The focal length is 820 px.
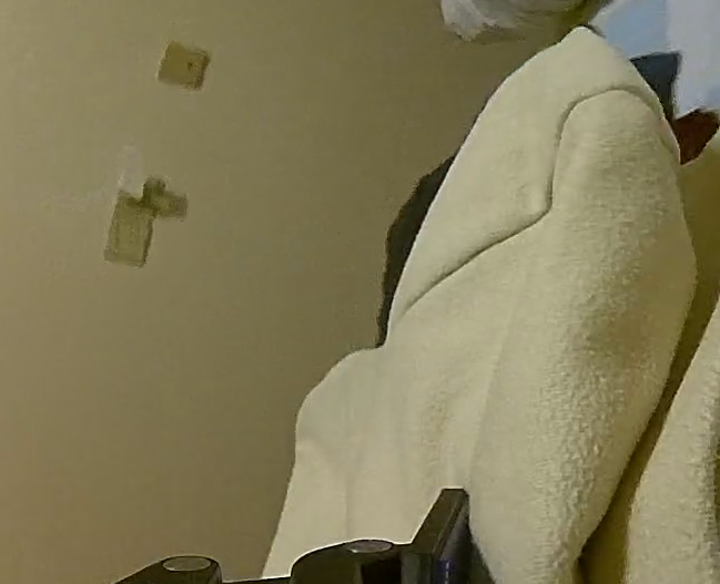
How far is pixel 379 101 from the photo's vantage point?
1.91 meters

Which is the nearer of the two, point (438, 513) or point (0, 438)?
point (438, 513)

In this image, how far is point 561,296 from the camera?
107 millimetres

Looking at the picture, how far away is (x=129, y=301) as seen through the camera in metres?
1.66

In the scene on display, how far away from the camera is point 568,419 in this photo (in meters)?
0.10

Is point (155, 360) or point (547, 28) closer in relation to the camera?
point (547, 28)

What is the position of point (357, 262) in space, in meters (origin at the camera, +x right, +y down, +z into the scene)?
(-0.005, -0.065, 1.817)

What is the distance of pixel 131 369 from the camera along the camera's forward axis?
1638 millimetres

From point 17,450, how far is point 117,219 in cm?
50.8

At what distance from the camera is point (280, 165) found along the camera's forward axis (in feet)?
5.96

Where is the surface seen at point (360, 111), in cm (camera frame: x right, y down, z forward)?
(-0.9, -41.4, 189.2)

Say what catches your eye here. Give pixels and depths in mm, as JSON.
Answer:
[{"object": "bunched cream fleece garment", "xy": [571, 345], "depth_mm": 104}]

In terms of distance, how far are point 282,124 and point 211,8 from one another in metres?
0.34

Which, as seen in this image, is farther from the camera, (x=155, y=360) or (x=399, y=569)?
(x=155, y=360)

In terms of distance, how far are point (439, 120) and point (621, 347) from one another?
1889 millimetres

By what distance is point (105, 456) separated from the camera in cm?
158.5

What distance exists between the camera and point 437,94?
6.407ft

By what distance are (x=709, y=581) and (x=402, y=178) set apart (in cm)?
182.2
